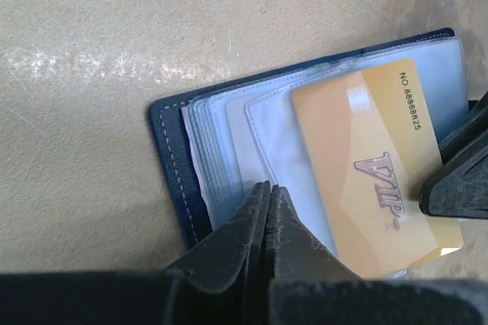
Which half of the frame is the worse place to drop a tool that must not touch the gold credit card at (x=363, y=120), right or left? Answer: right
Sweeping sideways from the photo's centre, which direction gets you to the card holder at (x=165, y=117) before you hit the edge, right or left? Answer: left
